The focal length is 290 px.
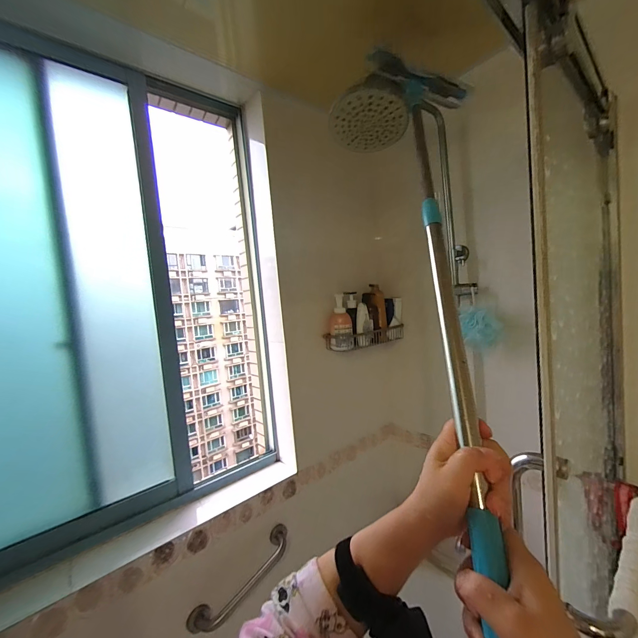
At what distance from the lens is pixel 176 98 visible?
43.49 inches

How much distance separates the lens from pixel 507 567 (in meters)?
0.25

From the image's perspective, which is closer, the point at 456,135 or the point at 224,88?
the point at 456,135

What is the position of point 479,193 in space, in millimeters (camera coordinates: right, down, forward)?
(552, -432, 1016)

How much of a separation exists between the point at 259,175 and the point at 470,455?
3.555 ft

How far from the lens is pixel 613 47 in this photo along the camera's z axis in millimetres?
667

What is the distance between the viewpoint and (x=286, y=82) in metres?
1.05

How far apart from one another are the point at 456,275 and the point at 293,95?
0.88 m

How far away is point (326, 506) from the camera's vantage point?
4.439 ft

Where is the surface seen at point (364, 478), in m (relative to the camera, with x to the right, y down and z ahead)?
(0.219, 0.758, 1.406)

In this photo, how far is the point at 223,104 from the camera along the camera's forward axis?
1.26m

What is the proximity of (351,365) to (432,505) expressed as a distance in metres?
0.99

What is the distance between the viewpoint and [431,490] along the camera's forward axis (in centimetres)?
29.7

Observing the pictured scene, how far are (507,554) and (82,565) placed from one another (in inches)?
39.39

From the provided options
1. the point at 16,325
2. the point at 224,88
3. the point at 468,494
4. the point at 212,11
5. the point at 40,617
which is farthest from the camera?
the point at 224,88

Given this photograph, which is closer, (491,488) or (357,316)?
(491,488)

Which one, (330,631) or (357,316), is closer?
(330,631)

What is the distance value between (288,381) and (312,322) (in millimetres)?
238

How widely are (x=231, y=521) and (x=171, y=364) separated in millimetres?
507

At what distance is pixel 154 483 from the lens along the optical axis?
2.936ft

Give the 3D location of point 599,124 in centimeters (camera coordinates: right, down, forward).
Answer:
(63.1, -43.7, 66.4)

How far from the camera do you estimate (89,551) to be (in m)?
0.78

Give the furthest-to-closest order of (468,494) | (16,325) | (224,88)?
1. (224,88)
2. (16,325)
3. (468,494)
